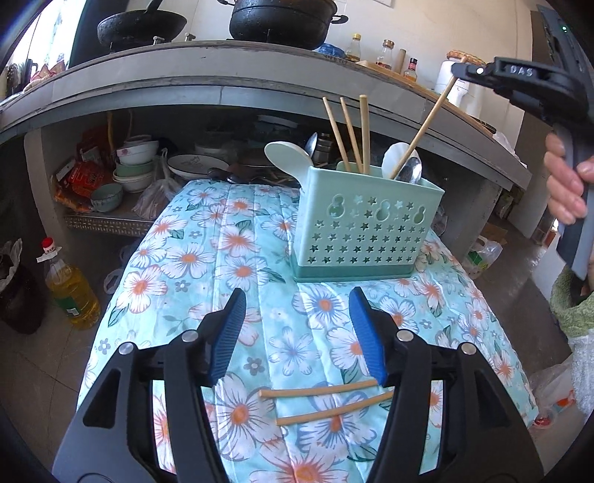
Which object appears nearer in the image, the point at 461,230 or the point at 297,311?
the point at 297,311

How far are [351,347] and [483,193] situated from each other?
678 millimetres

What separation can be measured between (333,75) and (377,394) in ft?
1.404

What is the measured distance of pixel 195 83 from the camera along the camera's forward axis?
0.913 ft

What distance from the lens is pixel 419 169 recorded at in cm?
23.9

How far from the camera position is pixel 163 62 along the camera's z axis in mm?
239

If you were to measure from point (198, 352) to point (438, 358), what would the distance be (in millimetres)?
87

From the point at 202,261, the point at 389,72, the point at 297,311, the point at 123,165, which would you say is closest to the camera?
the point at 297,311

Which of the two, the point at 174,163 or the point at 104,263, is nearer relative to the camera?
the point at 174,163

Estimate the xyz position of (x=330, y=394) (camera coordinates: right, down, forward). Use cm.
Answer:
(2.8, 13.6, 16.1)

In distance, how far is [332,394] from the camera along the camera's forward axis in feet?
0.530

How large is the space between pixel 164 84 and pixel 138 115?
0.686m

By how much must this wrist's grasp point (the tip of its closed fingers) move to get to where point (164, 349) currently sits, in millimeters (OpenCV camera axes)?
(-51, 8, -63)

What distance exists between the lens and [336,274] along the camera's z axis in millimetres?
286

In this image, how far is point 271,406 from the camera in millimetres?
143

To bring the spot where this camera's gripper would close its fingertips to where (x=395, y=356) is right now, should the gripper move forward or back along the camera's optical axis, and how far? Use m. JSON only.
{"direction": "back", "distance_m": 0.063}

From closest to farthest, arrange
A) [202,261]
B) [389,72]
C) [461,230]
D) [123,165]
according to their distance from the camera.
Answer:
1. [202,261]
2. [389,72]
3. [123,165]
4. [461,230]

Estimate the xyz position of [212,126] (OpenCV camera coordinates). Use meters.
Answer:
(-0.318, -0.405, 0.729)

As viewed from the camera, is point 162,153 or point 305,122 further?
point 305,122

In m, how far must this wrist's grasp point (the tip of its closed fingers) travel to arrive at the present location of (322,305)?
0.125

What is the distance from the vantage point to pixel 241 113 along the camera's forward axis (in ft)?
2.302

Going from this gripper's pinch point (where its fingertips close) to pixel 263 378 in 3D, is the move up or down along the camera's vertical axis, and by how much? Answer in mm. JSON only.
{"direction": "down", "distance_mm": 86}

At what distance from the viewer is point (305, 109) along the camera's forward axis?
368 mm

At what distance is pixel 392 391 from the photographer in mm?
166

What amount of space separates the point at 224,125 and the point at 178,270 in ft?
2.227

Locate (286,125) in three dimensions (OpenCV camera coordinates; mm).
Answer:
(-40, -374, 708)

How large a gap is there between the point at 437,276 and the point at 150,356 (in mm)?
390
